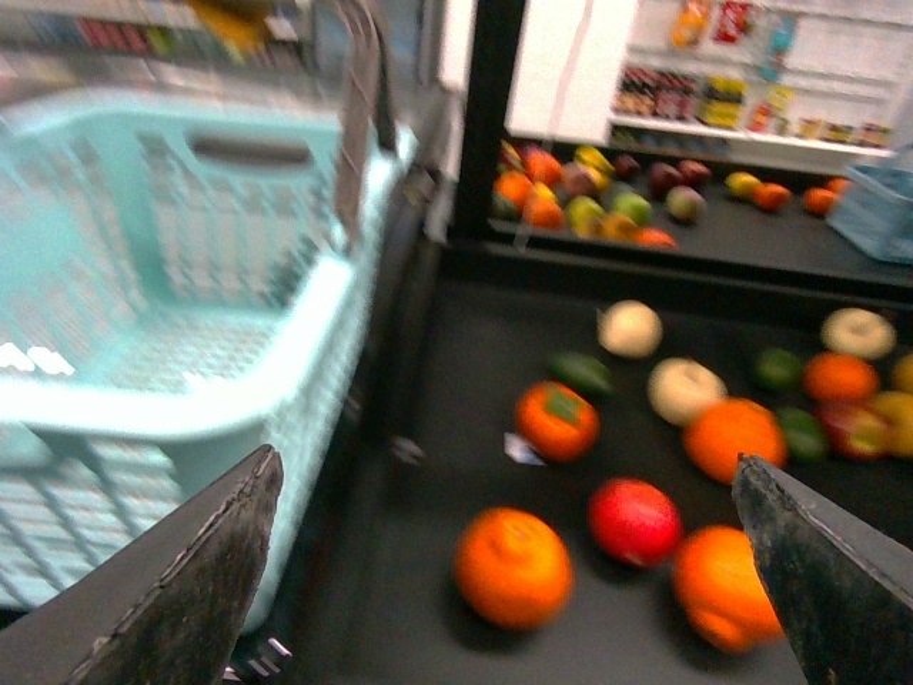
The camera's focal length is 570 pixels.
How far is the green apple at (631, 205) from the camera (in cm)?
129.7
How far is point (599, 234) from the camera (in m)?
1.153
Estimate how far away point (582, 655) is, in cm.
47.0
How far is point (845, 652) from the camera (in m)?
0.076
